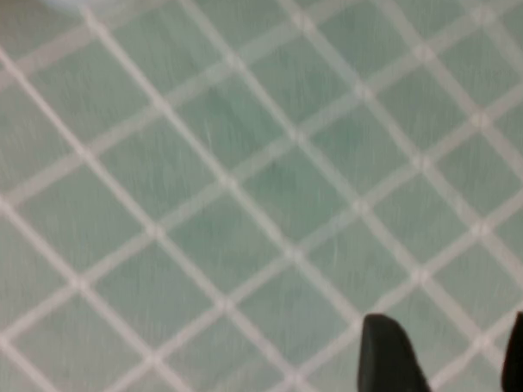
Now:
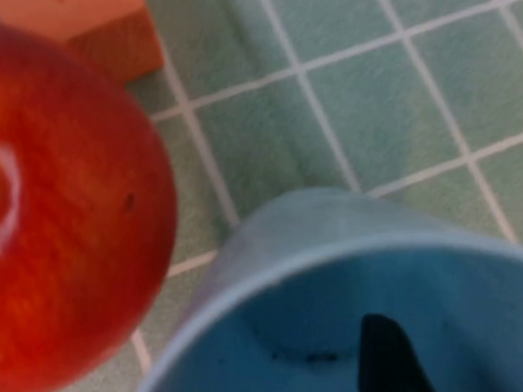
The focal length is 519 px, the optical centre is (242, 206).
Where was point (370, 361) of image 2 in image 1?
on the gripper
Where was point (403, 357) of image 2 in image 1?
on the gripper
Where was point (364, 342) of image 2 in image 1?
on the gripper
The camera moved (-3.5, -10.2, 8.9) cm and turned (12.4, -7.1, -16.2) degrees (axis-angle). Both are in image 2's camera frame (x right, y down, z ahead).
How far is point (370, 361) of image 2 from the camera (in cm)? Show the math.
Match in image 1: it moves with the camera, so can't triangulate
Depth by eye ≈ 9.2 cm
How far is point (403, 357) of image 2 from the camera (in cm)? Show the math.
Match in image 1: it moves with the camera, so can't triangulate
Depth by eye ≈ 9.3 cm
